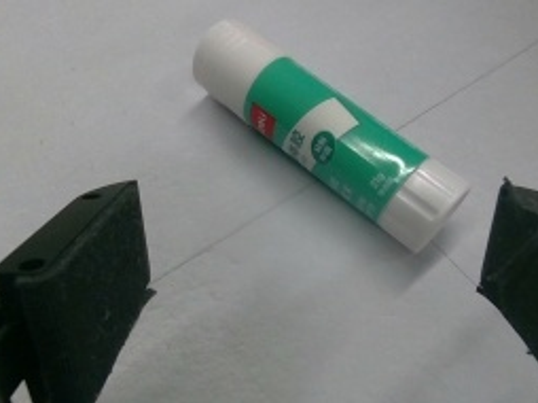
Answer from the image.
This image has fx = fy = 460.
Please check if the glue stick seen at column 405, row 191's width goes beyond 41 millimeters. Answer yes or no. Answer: no
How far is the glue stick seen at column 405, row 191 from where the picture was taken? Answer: The glue stick seen at column 405, row 191 appears at a camera distance of 0.126 meters.
